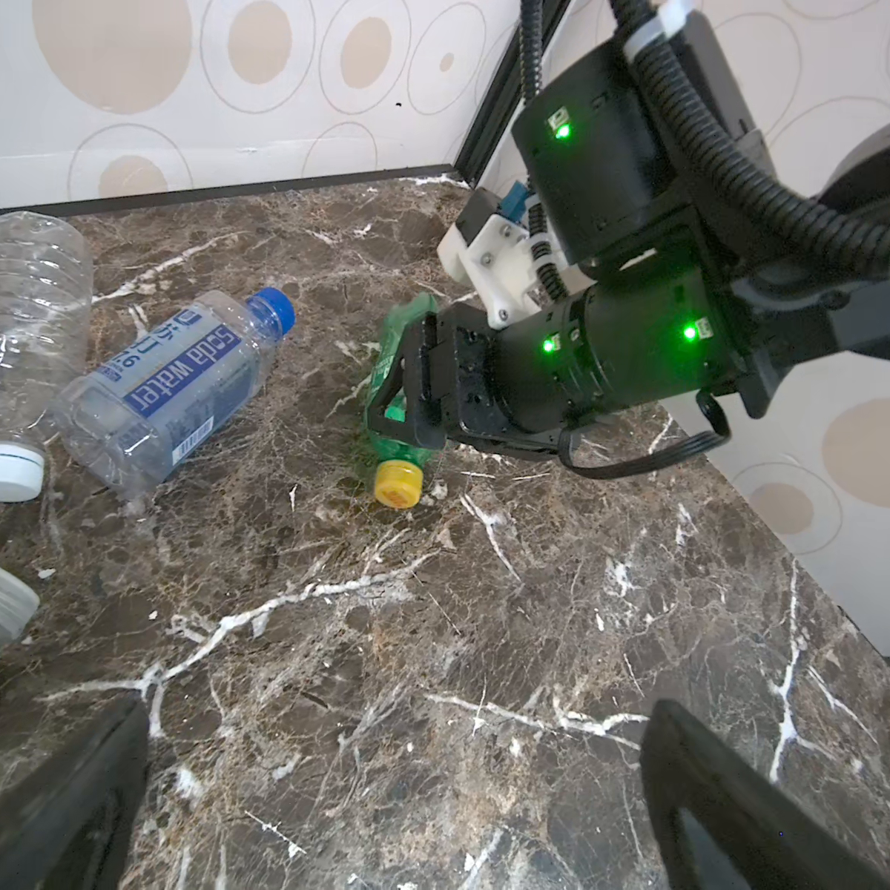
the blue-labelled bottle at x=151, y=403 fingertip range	221 mm
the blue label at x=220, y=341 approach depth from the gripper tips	231 mm
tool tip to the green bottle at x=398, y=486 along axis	217 mm
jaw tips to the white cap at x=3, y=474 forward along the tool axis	154 mm
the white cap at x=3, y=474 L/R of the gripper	left
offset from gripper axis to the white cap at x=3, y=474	left: 190 mm; down: 34 mm
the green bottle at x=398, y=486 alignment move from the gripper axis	right: 5 mm; down: 80 mm
